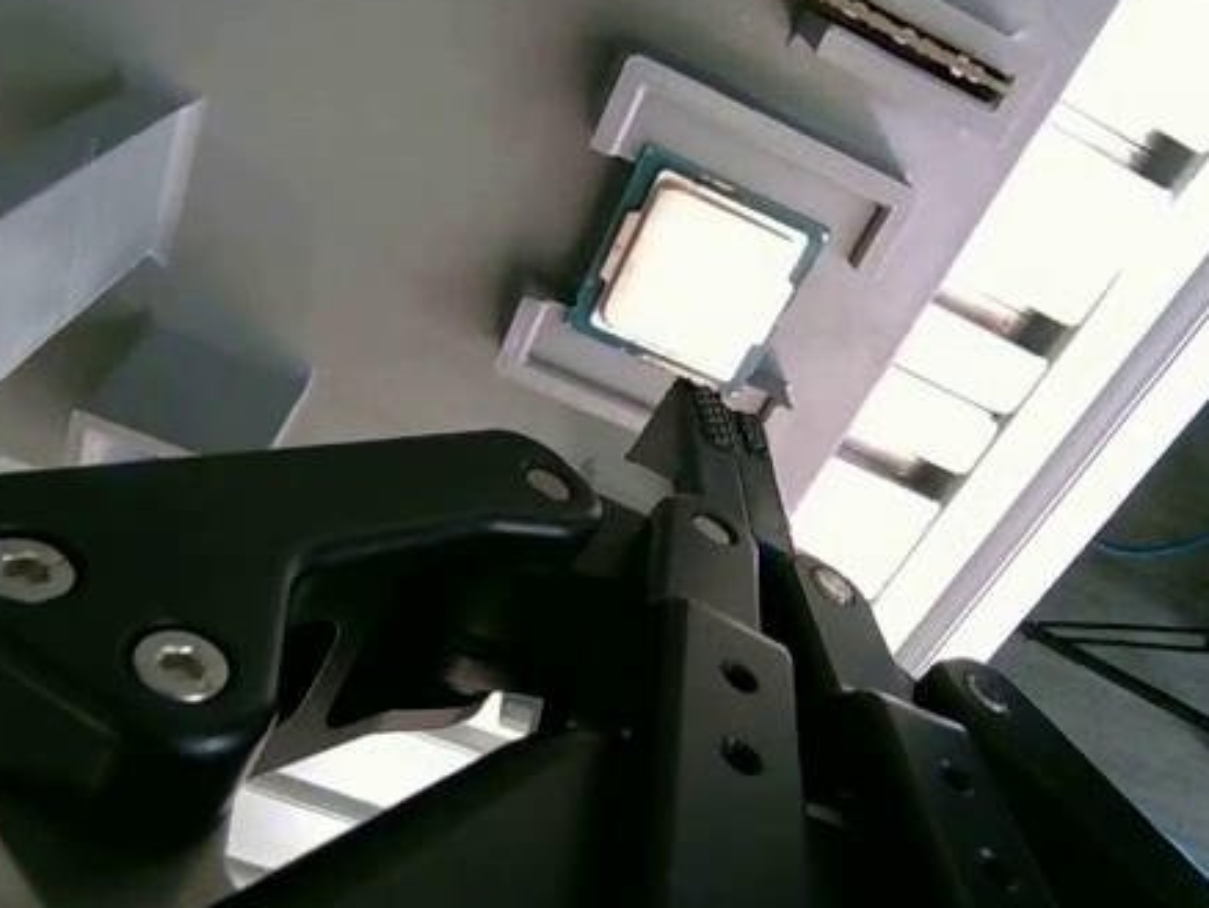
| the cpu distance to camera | 20.2 centimeters |
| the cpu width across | 3.6 centimeters |
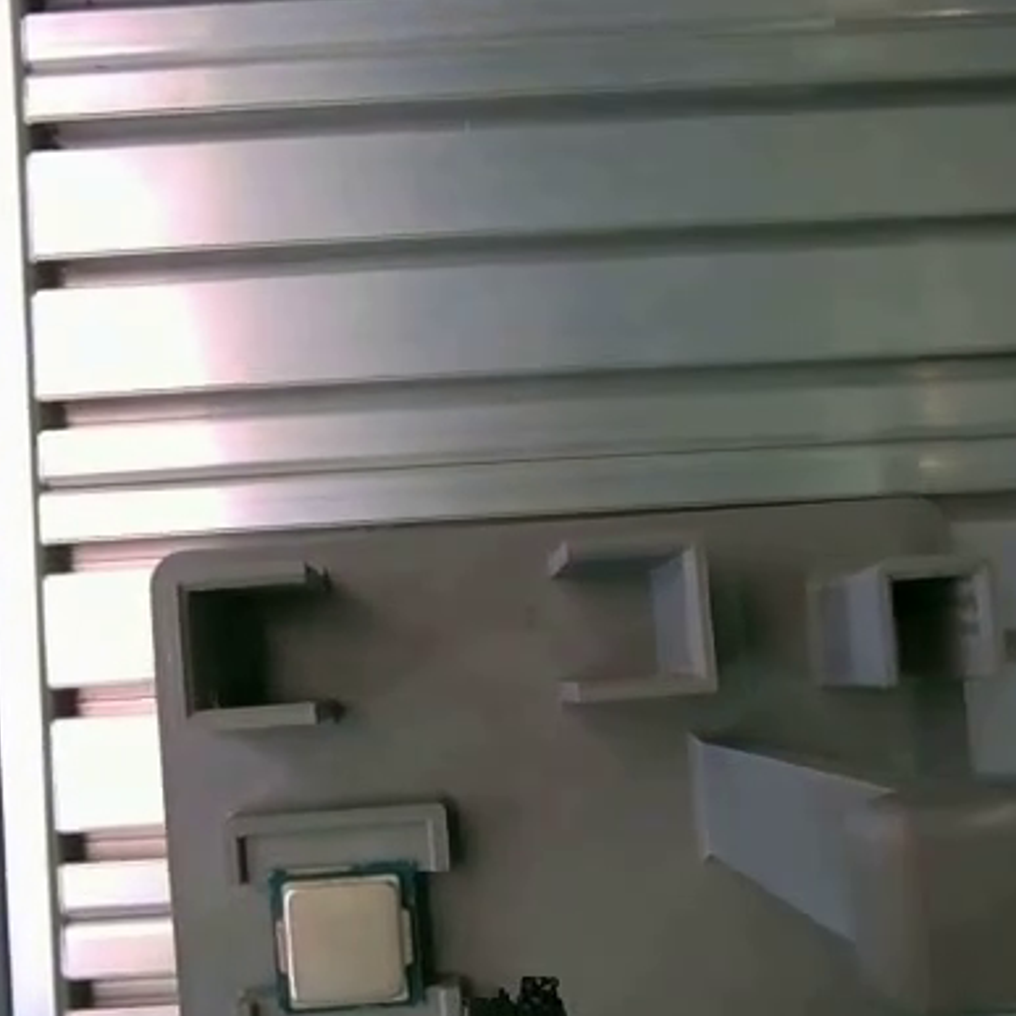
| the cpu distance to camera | 26.4 centimeters |
